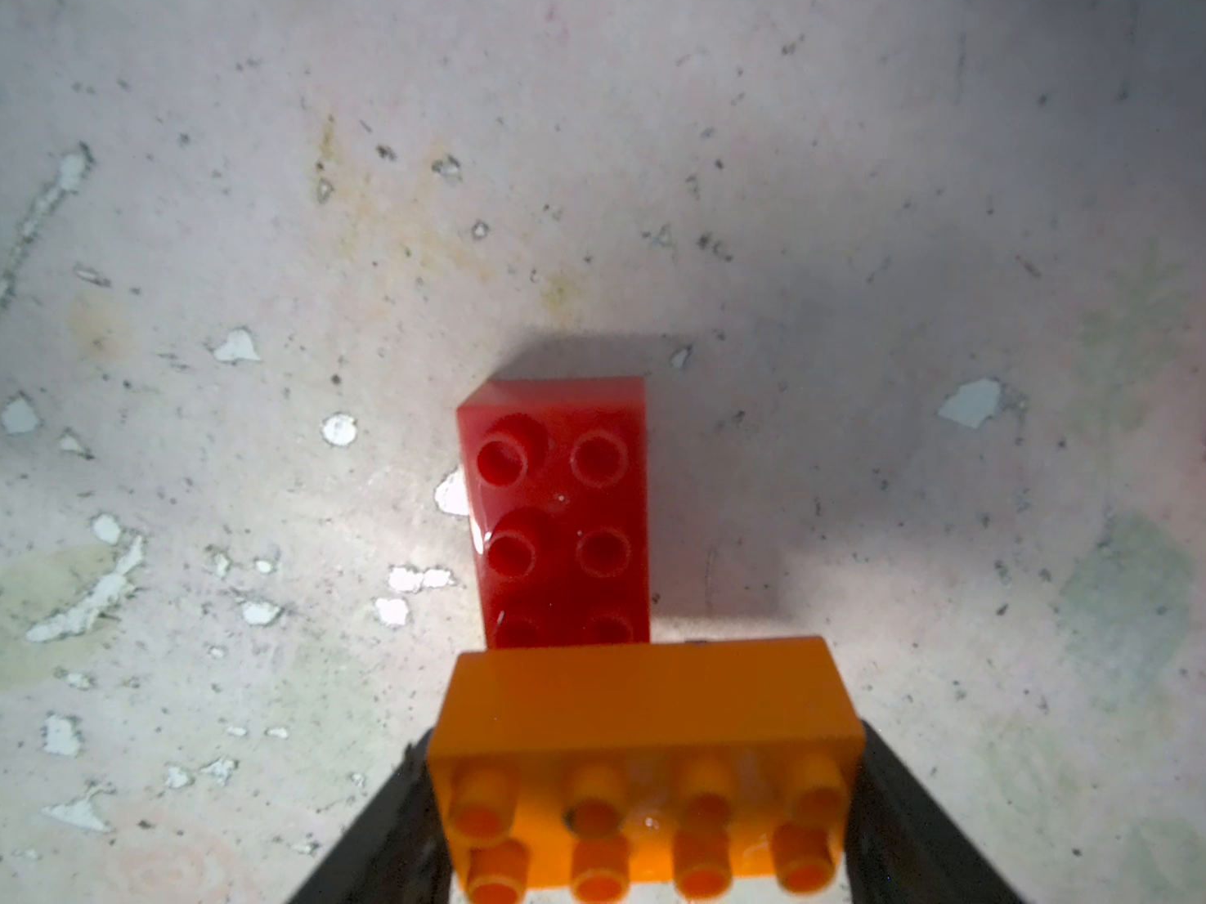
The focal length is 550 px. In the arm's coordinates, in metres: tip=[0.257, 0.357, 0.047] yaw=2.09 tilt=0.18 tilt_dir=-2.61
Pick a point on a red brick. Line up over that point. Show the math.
Red brick: at (558, 508)
Spot straight below the gripper: (636, 742)
Error right in the image ≈ -0.014 m
Error up in the image ≈ 0.036 m
Image right, in the arm's axes = (cos(yaw), sin(yaw)) = (cos(2.09), sin(2.09)) = (-0.496, 0.868)
Image up, in the arm's axes = (-sin(yaw), cos(yaw)) = (-0.868, -0.496)
Move = error right · image right + error up · image up = -0.014 · (-0.496, 0.868) + 0.036 · (-0.868, -0.496) = (-0.024, -0.030) m
Target = tip + move = (0.257, 0.357) + (-0.024, -0.030) = (0.233, 0.327) m
Distance to move = √((-0.024)² + (-0.030)²) = 0.038 m
Already lined up (within 0.02 m)? 0.038 ≥ 0.02, so no
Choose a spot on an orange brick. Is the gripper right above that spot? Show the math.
Orange brick: at (644, 722)
Spot straight below the gripper: (636, 742)
Error right in the image ≈ 0.000 m
Error up in the image ≈ 0.015 m
Image right, in the arm's axes = (cos(yaw), sin(yaw)) = (cos(2.09), sin(2.09)) = (-0.496, 0.868)
Image up, in the arm's axes = (-sin(yaw), cos(yaw)) = (-0.868, -0.496)
Move = error right · image right + error up · image up = 0.000 · (-0.496, 0.868) + 0.015 · (-0.868, -0.496) = (-0.013, -0.007) m
Target = tip + move = (0.257, 0.357) + (-0.013, -0.007) = (0.244, 0.350) m
Distance to move = √((-0.013)² + (-0.007)²) = 0.015 m
Lined up (within 0.02 m)? 0.015 < 0.02, so yes
